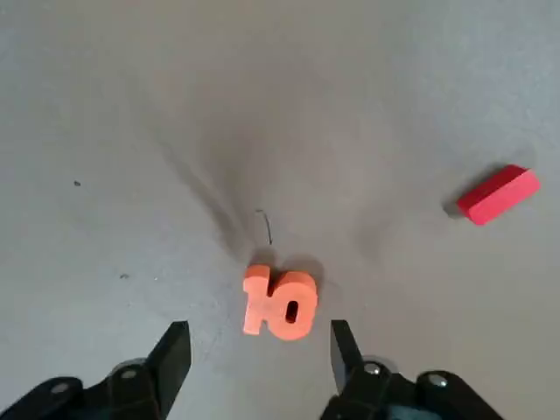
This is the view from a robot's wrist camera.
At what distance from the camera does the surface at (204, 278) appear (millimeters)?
188 millimeters
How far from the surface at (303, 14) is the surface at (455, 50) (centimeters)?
6.8 centimeters
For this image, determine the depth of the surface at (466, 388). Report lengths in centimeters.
9.3 centimeters
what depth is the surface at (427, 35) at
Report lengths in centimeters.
14.4 centimeters
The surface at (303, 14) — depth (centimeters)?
14.3 centimeters
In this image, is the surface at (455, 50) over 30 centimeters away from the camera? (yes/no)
No
